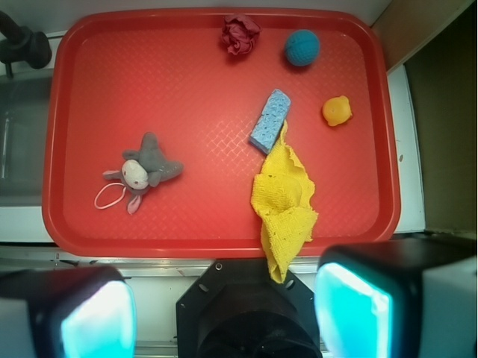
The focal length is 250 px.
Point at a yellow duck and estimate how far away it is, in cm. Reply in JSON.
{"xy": [336, 111], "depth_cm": 28.3}
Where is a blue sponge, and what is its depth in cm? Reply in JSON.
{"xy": [270, 121], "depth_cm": 27.2}
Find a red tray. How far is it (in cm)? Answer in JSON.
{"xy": [150, 45], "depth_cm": 29.9}
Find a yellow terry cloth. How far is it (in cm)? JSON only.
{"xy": [284, 202], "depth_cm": 25.3}
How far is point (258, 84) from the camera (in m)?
0.299
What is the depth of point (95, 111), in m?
0.290
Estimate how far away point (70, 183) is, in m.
0.281
